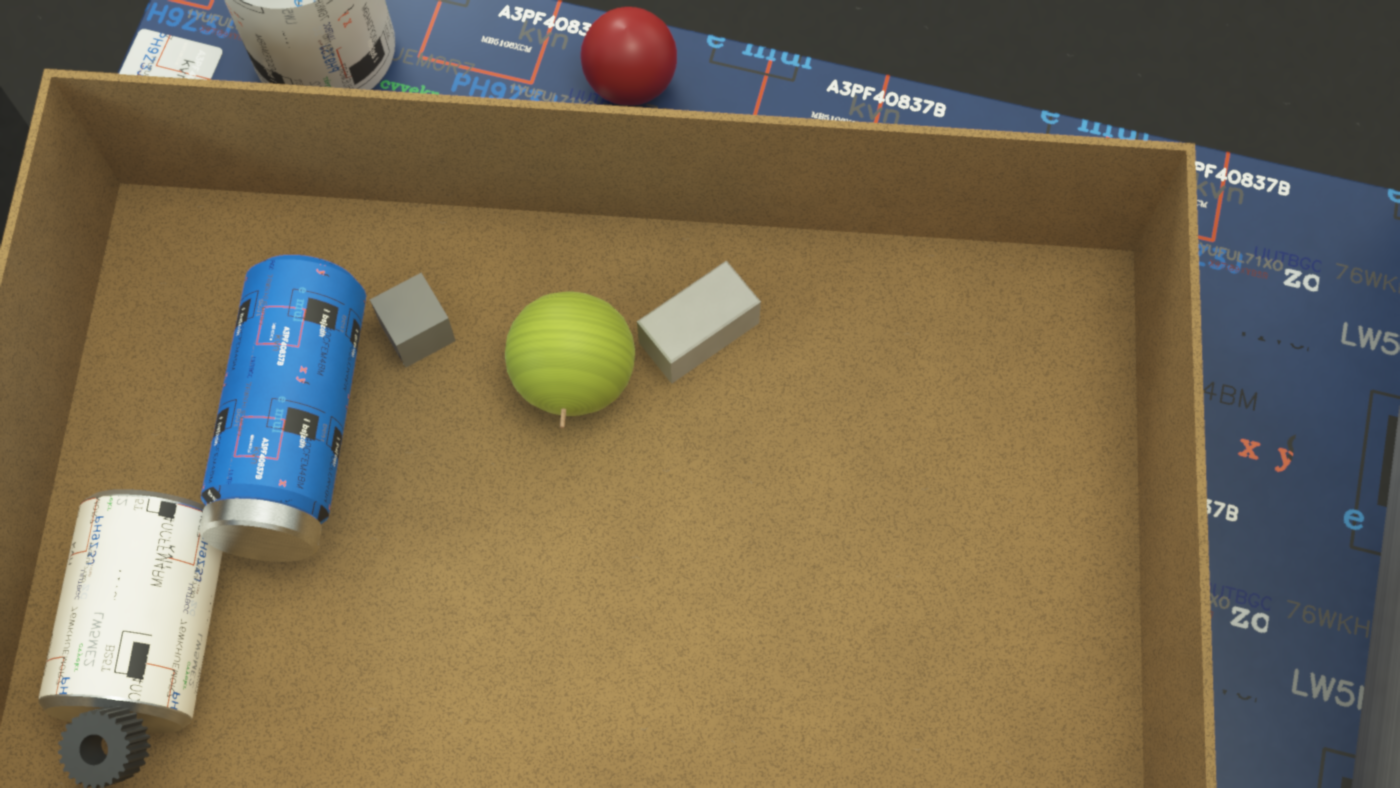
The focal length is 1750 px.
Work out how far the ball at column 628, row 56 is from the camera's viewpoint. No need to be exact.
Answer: Around 100 centimetres.
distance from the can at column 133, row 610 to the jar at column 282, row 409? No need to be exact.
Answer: Around 12 centimetres.
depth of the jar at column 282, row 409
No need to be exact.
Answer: Around 88 centimetres.
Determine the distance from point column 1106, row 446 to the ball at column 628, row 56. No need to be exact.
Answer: Around 35 centimetres.
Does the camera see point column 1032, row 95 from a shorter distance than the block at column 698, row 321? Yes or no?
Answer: No.
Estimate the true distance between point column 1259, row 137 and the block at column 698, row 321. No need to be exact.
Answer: Around 126 centimetres.
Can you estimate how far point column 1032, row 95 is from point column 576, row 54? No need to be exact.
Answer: Around 109 centimetres.
